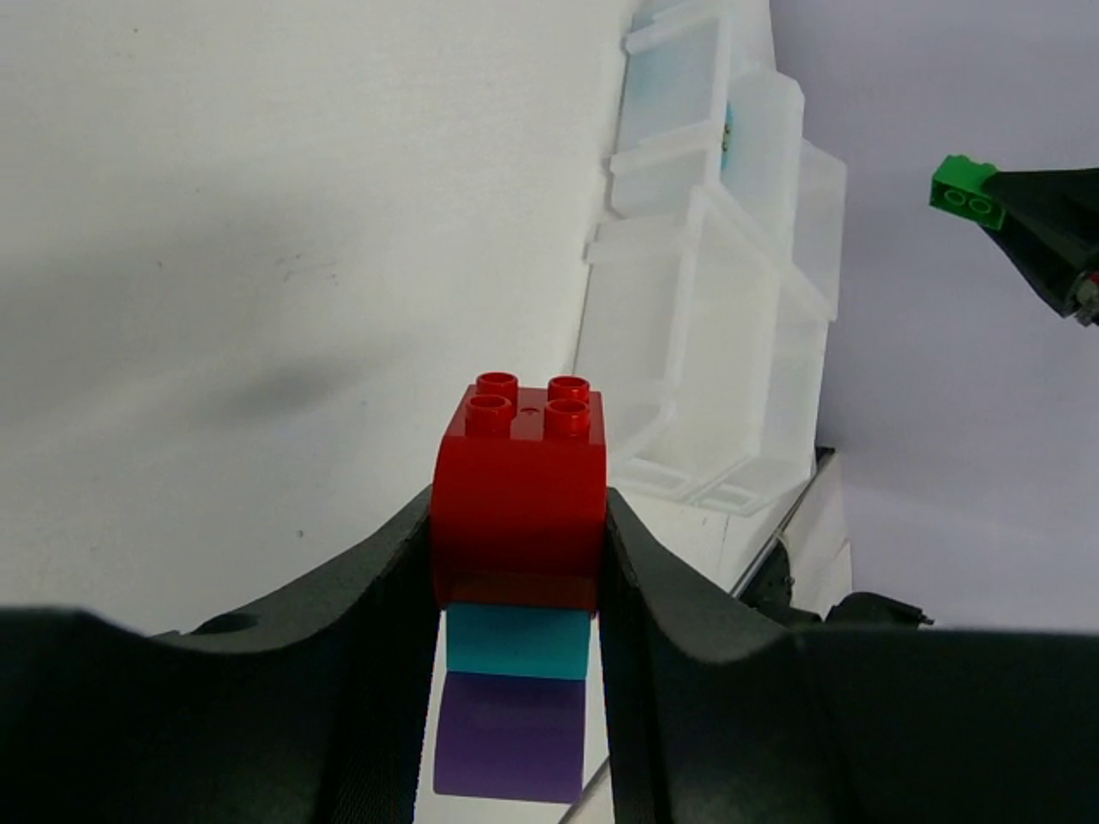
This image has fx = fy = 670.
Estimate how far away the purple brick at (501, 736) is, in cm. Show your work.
True size ≈ 3.0 cm
Edge pixels: (438, 733), (582, 742)
Size in the image = √((582 - 438)² + (742 - 733)²) = 144 px
Distance from the camera = focal length · true size / size in the image = 670 · 3.0 / 144 = 14.0 cm
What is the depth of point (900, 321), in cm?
71.0
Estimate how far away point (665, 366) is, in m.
0.376
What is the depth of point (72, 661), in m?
0.036
